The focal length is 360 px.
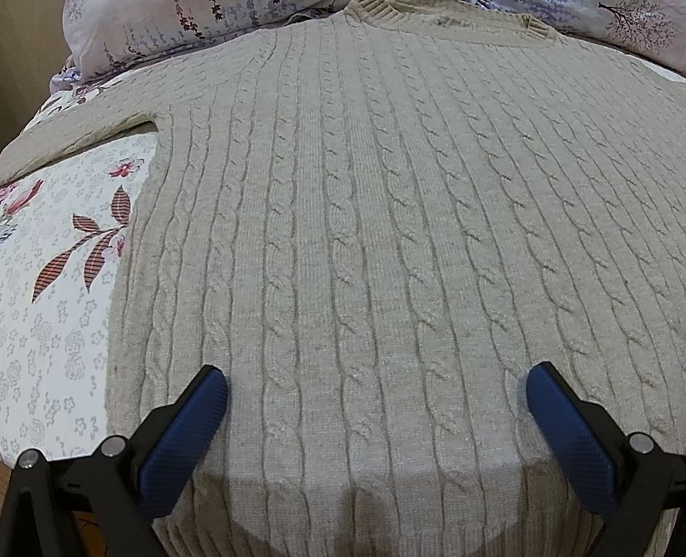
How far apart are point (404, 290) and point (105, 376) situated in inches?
4.92

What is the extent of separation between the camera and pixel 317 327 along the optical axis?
122mm

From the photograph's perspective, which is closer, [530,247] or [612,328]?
[612,328]

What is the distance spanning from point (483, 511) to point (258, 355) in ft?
0.288

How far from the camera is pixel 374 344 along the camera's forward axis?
11.7 cm

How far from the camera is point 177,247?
147 mm

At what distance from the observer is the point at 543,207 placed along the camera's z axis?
0.463 feet

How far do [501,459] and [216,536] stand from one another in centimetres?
9.1

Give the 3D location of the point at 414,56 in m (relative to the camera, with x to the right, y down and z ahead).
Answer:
(0.051, -0.172, 0.235)

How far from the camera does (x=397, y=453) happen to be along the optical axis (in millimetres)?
96

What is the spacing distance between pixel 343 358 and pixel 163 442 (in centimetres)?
6.3

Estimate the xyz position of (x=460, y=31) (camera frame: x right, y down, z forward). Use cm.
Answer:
(10.8, -23.9, 27.1)

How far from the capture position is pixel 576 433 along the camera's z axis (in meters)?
0.069

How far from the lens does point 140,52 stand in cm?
30.9

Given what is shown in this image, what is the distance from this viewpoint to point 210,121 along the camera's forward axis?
202mm

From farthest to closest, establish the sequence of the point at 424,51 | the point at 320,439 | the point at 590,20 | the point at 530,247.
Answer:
the point at 590,20, the point at 424,51, the point at 530,247, the point at 320,439

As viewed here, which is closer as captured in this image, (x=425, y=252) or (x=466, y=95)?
(x=425, y=252)

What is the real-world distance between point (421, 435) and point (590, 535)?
0.226 ft

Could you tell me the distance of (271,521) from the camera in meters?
0.088

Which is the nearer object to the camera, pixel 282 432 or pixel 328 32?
pixel 282 432

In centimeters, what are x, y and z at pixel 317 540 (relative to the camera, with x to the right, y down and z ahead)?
(-1.0, 7.6, 8.4)

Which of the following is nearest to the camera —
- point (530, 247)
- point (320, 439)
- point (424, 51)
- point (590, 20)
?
point (320, 439)

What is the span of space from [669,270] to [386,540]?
163mm
